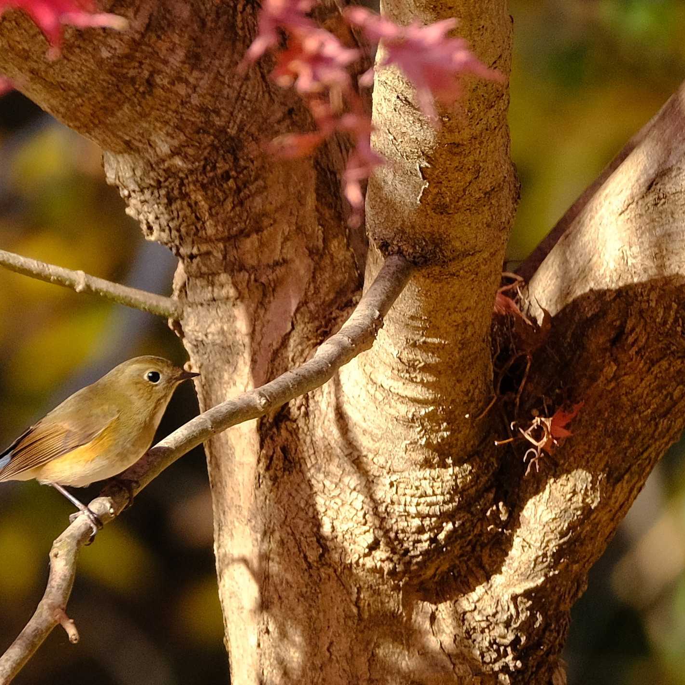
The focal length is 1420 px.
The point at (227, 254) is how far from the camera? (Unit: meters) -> 0.709 m
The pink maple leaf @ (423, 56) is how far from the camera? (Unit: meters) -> 0.513 m
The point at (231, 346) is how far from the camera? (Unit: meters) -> 0.724 m
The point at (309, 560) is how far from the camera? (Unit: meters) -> 0.715 m
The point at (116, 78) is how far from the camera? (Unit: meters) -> 0.652 m
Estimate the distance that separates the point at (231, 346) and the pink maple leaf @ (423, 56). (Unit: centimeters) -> 24.8 cm
